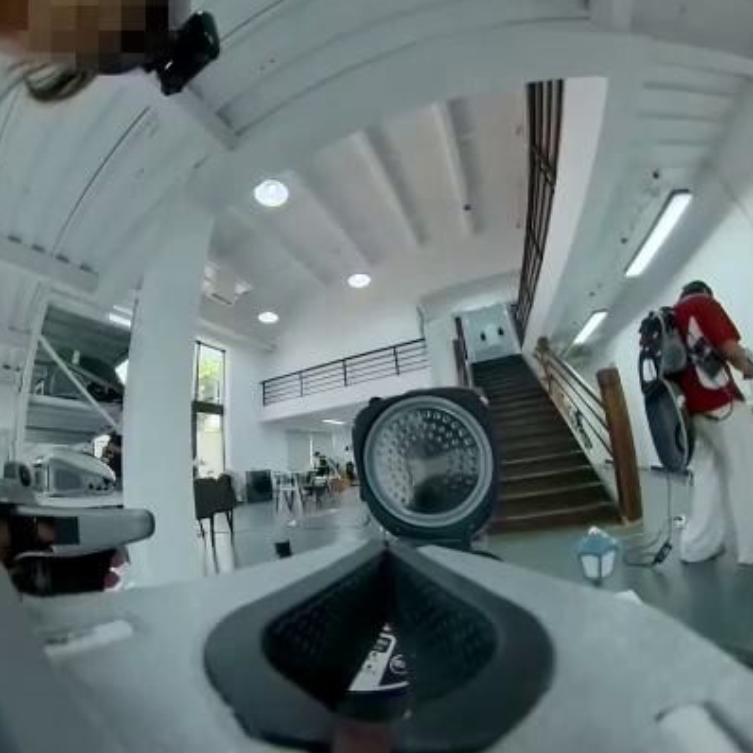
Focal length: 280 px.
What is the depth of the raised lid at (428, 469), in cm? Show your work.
Physical span ~ 25.5 cm
Opposite edges: (356, 469), (496, 469)
Span in the image = 496 - 356 = 140 px
Depth = focal length * physical span / span in the image = 280 * 25.5 / 140 = 51.0 cm
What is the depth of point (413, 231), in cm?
668.9
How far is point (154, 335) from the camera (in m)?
1.070
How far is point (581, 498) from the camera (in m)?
2.285
